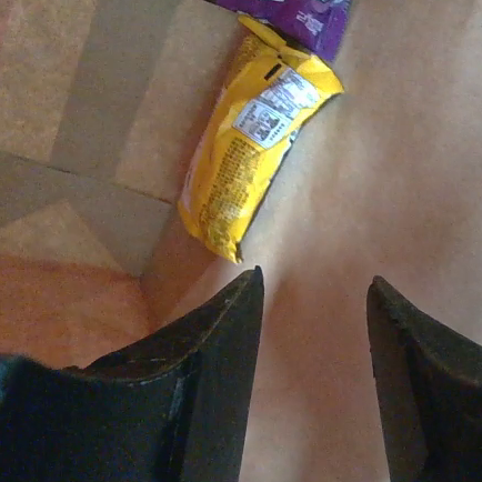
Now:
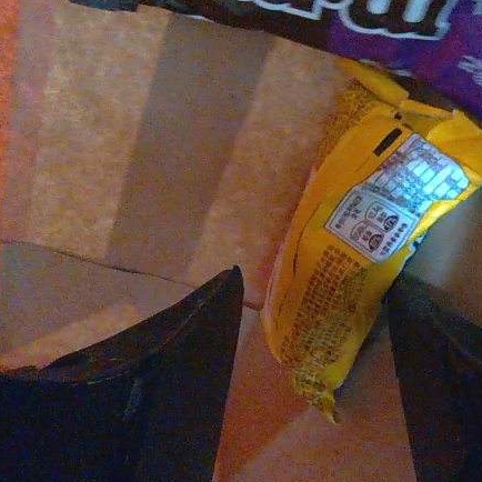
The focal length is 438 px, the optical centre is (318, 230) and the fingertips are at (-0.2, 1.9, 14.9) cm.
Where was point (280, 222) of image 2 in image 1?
[187, 133]
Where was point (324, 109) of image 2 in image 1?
[216, 48]
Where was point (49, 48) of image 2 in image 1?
out of view
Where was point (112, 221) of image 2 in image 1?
[56, 130]
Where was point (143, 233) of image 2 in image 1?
[81, 141]
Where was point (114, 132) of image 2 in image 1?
[61, 58]
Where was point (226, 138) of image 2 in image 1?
[147, 67]
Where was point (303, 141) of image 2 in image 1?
[203, 71]
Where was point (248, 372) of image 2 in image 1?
[167, 254]
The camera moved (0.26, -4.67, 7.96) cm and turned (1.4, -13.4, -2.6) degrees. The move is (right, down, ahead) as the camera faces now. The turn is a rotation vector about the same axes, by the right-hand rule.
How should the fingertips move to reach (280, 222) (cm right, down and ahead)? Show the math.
In image 1: (187, 133)
Lens distortion: small
Corrected for the turn = (187, 133) rotated by (-1.4, 13.4, 2.6) degrees = (297, 144)
Parallax in y = 144 - 222 = -78 px
Pixels from centre = 144 - 230 = -86 px
Depth = (focal length · move down - pixels from centre · move ahead) / parallax = (438 · (-4.67) - (-86) · 7.96) / (-78) = (-2045.46 - (-684.56)) / (-78) = -1360.9 / (-78) = 17.4 cm
Right of the camera = (x - centre x) · depth / focal length = (280 - 318) · 17.4 / 438 = -1.5 cm
Down from the camera = (y - centre y) · depth / focal length = (222 - 230) · 17.4 / 438 = -0.3 cm
From the fingertips = (right, down, depth) - fingertips = (-1.5, -0.3, 17.4) - (-0.2, 1.9, 14.9) = (-1.3, -2.2, 2.5) cm
Between the fingers? no
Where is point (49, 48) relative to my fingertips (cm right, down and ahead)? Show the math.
In image 1: out of view, so can't triangulate
Estimated depth ≈ 13.3 cm
Right of the camera ≈ -8.3 cm
Down from the camera ≈ -5.6 cm
From the fingertips = (right, down, depth) - fingertips = (-8.3, -5.6, 13.3) - (-0.2, 1.9, 14.9) = (-8.1, -7.5, -1.6) cm
Between the fingers? no
